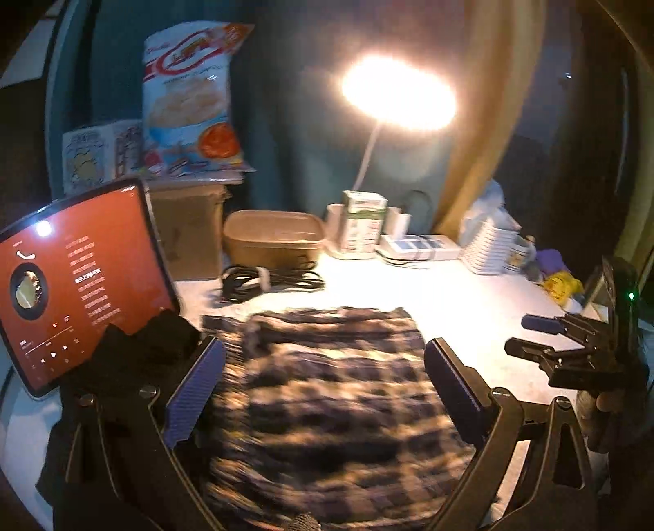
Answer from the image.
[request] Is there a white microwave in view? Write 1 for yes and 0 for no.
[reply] 0
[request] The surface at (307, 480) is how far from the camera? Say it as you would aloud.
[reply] Thirteen centimetres.
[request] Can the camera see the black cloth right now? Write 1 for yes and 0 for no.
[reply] 1
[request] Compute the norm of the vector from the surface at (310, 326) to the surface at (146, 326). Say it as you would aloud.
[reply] Seventeen centimetres.
